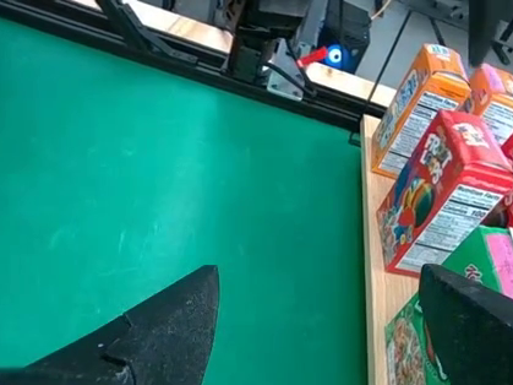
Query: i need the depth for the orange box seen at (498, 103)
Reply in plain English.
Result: The depth is 358 millimeters.
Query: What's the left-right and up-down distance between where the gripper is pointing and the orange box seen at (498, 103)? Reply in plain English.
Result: You'd go 176 millimeters right and 27 millimeters up.
